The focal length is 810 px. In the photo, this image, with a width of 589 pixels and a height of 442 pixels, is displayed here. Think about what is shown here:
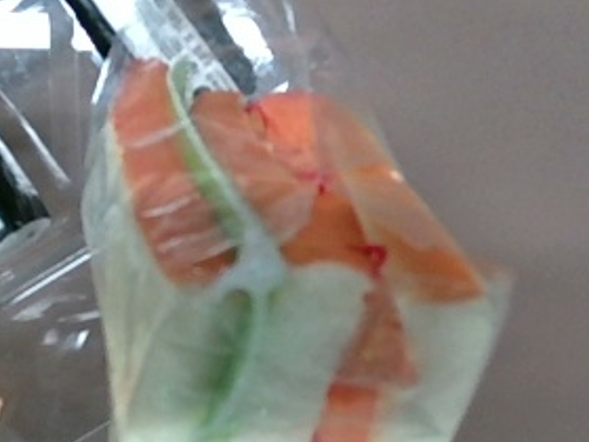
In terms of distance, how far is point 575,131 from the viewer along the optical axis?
1.190 feet

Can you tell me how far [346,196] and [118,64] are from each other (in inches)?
4.02

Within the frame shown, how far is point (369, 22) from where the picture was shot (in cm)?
35.2

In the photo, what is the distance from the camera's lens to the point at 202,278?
0.348 feet

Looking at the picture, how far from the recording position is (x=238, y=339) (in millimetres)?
108

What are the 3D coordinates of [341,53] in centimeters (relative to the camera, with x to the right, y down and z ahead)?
(2.0, -7.1, 35.1)

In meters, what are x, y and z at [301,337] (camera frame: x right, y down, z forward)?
(0.001, 0.016, 0.108)

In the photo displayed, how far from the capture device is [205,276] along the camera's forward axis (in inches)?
4.18

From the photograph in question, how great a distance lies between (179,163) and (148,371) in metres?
0.034

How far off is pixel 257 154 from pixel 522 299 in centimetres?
26.1

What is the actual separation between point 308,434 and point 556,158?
273mm

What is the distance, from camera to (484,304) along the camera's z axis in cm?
11.2

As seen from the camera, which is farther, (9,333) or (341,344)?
(9,333)

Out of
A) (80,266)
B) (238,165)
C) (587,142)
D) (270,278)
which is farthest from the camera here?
(587,142)

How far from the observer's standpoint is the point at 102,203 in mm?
142

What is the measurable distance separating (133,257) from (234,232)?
2.0 cm

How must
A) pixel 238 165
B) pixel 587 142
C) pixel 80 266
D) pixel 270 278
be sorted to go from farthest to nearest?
pixel 587 142, pixel 80 266, pixel 238 165, pixel 270 278

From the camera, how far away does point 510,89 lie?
0.359m

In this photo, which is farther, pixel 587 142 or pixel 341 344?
pixel 587 142

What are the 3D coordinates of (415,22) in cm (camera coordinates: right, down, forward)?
(5.2, -8.5, 35.3)

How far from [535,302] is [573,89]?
0.095 metres

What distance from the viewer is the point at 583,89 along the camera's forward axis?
1.188ft
